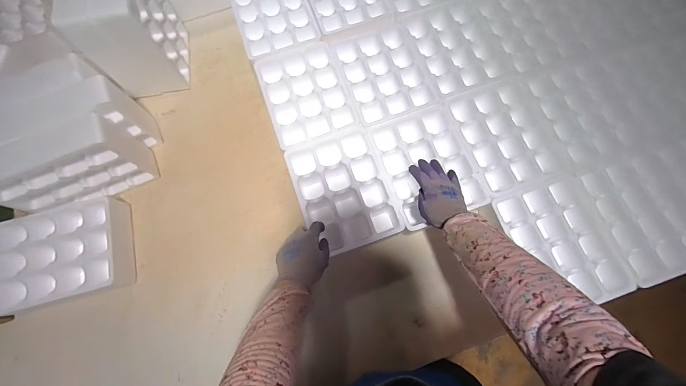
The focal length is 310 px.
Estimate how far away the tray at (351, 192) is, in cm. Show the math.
Edges: (326, 138), (362, 246)
Physical span ≈ 24.6 cm
Apparent span = sqrt((362 - 326)^2 + (246 - 138)^2) = 114 px
Distance from the camera = focal length * physical span / apparent span = 310 * 24.6 / 114 = 66.9 cm
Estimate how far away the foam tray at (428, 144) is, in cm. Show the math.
Edges: (380, 124), (423, 227)
Physical span ≈ 24.5 cm
Apparent span = sqrt((423 - 380)^2 + (227 - 124)^2) = 112 px
Distance from the camera = focal length * physical span / apparent span = 310 * 24.5 / 112 = 67.8 cm
